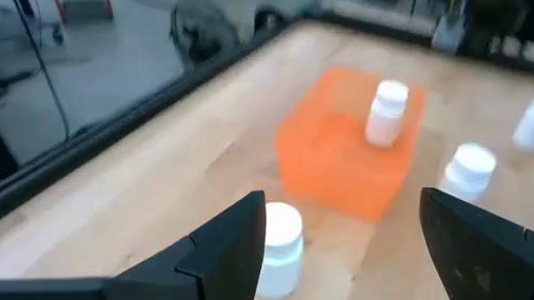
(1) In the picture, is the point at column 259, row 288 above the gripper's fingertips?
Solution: no
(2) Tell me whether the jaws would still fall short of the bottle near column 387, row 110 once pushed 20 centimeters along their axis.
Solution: yes
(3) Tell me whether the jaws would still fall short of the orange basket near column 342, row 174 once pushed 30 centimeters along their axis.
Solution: no
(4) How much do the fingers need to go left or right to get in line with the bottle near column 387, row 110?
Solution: right: 3.0 inches
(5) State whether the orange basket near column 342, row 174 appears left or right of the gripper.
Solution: right
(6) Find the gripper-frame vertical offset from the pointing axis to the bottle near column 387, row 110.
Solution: down: 1.7 inches
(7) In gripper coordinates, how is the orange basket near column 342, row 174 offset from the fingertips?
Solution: right: 0.8 inches; down: 3.1 inches; forward: 7.2 inches
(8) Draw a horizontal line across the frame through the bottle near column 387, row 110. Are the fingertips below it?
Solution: yes
